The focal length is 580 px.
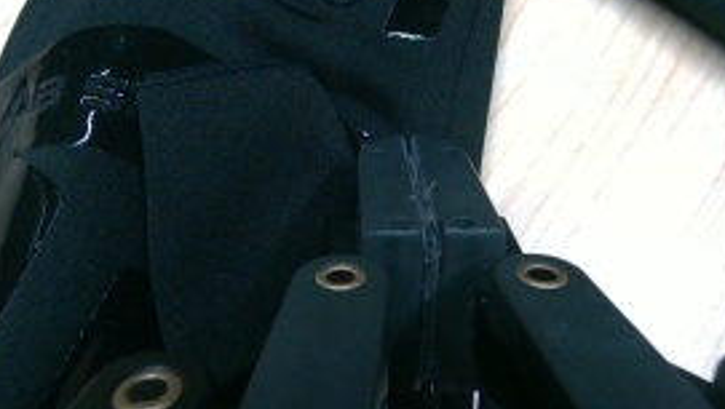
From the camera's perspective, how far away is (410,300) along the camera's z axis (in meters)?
0.08

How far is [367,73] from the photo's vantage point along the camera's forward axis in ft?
0.36

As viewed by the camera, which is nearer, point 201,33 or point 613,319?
point 613,319

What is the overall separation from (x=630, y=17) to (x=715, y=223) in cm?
5.5

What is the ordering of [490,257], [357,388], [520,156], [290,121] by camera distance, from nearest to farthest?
[357,388] < [490,257] < [290,121] < [520,156]

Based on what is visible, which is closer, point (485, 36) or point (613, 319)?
point (613, 319)

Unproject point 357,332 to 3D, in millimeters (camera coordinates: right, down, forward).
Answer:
(-1, 14, 66)

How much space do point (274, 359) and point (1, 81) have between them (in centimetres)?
8.3

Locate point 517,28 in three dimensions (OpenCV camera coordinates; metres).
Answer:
(0.037, -0.042, 0.137)

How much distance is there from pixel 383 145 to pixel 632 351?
0.06 metres

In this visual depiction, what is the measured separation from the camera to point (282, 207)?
3.87 inches

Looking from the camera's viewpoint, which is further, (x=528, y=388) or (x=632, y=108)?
(x=632, y=108)

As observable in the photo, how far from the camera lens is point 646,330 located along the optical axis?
112 millimetres

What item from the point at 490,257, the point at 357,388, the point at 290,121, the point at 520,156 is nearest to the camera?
the point at 357,388

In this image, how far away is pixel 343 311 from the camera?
6.9cm

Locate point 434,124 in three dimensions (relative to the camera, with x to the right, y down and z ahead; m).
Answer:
(0.013, -0.015, 0.108)

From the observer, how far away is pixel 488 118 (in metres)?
0.12

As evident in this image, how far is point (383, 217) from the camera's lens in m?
0.08

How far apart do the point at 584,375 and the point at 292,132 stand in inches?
2.52

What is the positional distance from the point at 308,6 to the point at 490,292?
0.07 metres

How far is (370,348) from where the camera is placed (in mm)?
63

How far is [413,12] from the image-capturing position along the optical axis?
11.7 centimetres
